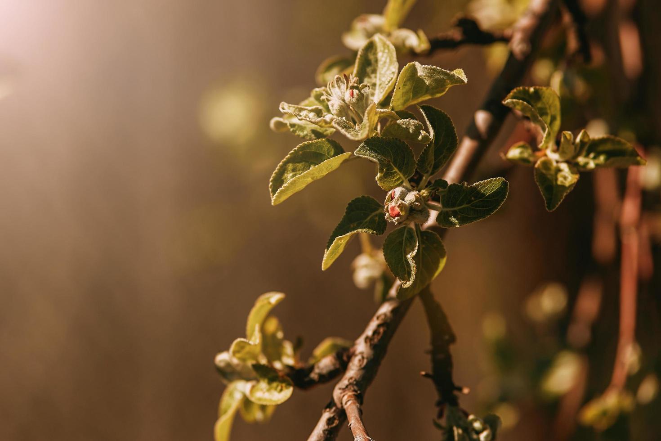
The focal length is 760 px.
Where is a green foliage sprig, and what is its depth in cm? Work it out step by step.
Pixel: (562, 150)
Edge pixels: (503, 102), (643, 164)
Apparent size = sqrt((643 - 503)^2 + (164 - 102)^2) = 153 px
True size ≈ 6.0 cm
Depth = focal length * true size / apparent size = 760 * 6.0 / 153 = 29.8 cm
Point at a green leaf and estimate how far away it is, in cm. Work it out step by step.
Pixel: (305, 167)
Edge pixels: (270, 191), (339, 144)
Apparent size = sqrt((339 - 270)^2 + (191 - 144)^2) = 83 px
True size ≈ 3.0 cm
Depth = focal length * true size / apparent size = 760 * 3.0 / 83 = 27.5 cm
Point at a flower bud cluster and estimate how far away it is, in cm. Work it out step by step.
Pixel: (347, 98)
Edge pixels: (334, 78), (361, 121)
Apparent size = sqrt((361 - 334)^2 + (121 - 78)^2) = 51 px
True size ≈ 1.8 cm
Depth = focal length * true size / apparent size = 760 * 1.8 / 51 = 26.8 cm
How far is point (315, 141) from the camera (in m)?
0.269
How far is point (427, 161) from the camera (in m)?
0.264
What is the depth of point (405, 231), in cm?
26.4
